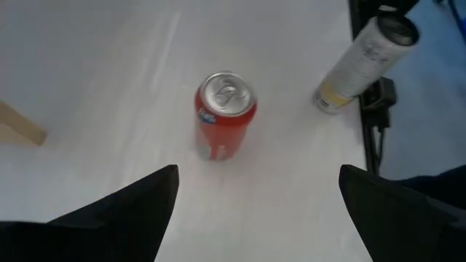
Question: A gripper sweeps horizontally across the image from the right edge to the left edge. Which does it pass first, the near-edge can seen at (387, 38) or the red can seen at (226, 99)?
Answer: the near-edge can

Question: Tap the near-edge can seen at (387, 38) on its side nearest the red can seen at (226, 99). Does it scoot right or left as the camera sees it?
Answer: right

